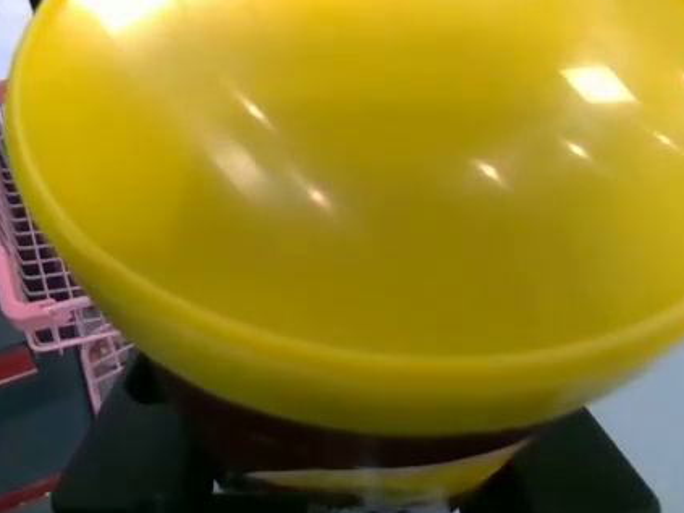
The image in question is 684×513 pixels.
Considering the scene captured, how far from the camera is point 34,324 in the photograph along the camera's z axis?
424 millimetres

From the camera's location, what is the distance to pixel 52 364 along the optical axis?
96.5 centimetres

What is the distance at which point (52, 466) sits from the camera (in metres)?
0.88

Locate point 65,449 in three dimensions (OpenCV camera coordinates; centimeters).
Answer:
(-50.1, 35.0, 90.8)

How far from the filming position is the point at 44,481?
34.18 inches

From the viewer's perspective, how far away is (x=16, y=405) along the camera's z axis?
0.92 meters

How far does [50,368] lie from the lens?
0.96 m

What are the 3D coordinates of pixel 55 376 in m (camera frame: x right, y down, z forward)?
(-0.548, 0.230, 0.960)

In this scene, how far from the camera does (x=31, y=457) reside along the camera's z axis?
89.0 centimetres

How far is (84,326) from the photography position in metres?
0.47

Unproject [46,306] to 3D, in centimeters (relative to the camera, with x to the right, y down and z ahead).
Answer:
(-25.1, 4.3, 42.5)

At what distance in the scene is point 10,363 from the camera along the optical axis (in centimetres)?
61.1
